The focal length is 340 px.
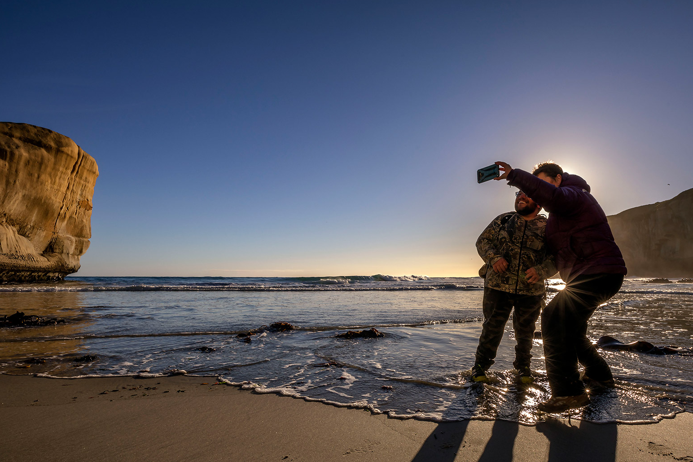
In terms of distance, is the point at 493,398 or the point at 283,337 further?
the point at 283,337

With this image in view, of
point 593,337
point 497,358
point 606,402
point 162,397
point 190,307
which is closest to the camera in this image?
point 606,402

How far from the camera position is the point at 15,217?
30.7m

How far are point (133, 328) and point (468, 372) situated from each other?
6.05m

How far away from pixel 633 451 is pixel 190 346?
16.3 feet

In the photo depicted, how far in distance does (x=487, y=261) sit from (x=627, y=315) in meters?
7.25

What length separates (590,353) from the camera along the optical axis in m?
2.66

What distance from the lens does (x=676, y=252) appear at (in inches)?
1927

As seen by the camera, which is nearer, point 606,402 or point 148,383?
point 606,402

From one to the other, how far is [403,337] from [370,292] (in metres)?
14.6

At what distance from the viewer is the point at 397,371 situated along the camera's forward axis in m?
3.43

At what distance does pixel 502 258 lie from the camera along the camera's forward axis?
2.91 m

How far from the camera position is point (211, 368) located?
3736mm

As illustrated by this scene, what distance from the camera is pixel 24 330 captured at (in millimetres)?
6372

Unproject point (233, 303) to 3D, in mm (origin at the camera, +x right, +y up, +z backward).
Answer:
(-3740, -2568, -12235)

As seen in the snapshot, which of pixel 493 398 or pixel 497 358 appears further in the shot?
pixel 497 358

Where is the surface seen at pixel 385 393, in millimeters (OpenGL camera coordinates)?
(346, -1363, -2773)

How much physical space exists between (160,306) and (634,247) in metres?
74.1

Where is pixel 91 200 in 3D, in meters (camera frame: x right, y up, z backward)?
(-25.81, 2.86, -39.31)

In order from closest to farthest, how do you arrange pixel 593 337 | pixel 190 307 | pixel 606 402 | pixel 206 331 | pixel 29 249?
1. pixel 606 402
2. pixel 593 337
3. pixel 206 331
4. pixel 190 307
5. pixel 29 249

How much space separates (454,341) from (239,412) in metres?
3.56

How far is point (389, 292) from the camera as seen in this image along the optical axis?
62.9ft

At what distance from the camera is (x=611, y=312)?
8170mm
